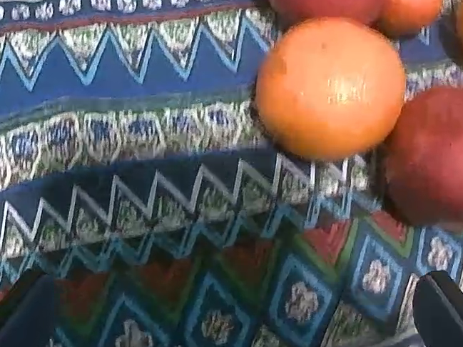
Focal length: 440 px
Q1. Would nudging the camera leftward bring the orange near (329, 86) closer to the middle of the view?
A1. no

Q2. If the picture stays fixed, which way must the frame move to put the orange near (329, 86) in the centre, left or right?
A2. right

